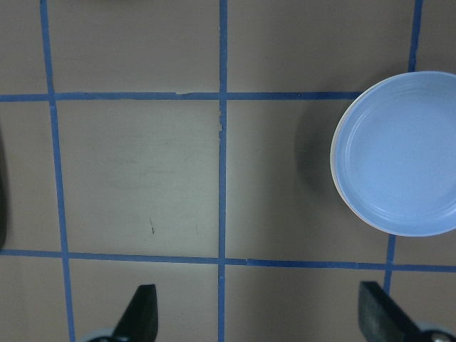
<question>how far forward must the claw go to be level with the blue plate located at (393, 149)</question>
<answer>0.284 metres</answer>
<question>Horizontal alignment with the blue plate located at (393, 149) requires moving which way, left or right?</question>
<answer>right</answer>
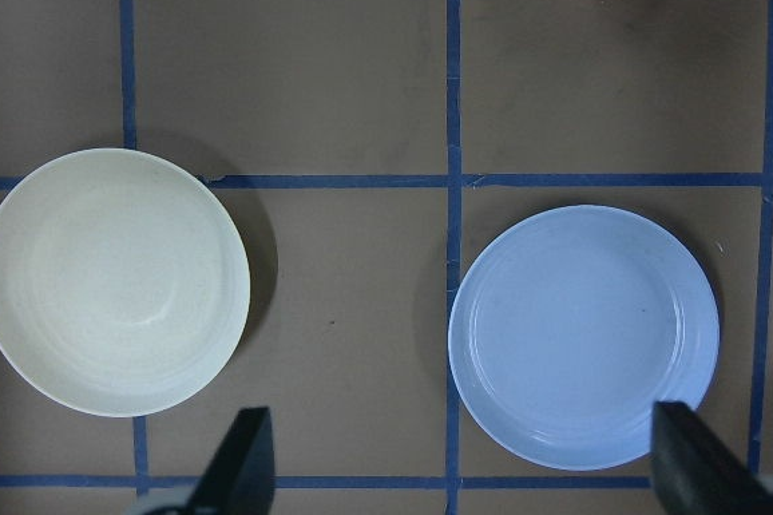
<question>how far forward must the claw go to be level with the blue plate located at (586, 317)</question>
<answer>0.316 metres</answer>
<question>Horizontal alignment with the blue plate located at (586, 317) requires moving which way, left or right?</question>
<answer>right</answer>
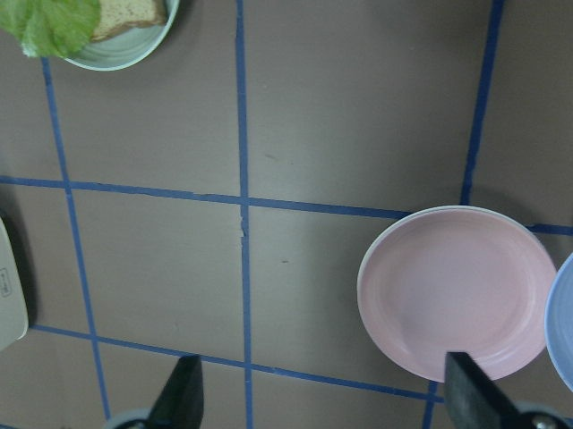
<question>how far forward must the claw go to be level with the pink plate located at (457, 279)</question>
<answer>0.293 metres</answer>
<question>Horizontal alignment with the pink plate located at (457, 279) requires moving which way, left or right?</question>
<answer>right</answer>
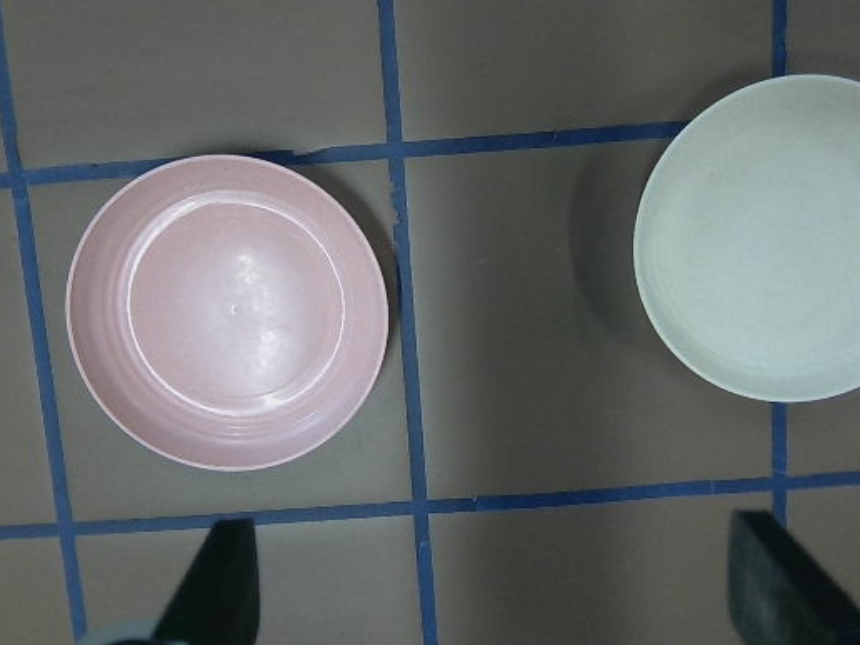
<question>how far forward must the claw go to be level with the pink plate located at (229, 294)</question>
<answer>0.342 metres</answer>
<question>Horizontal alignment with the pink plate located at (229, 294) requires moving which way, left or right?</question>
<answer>left</answer>
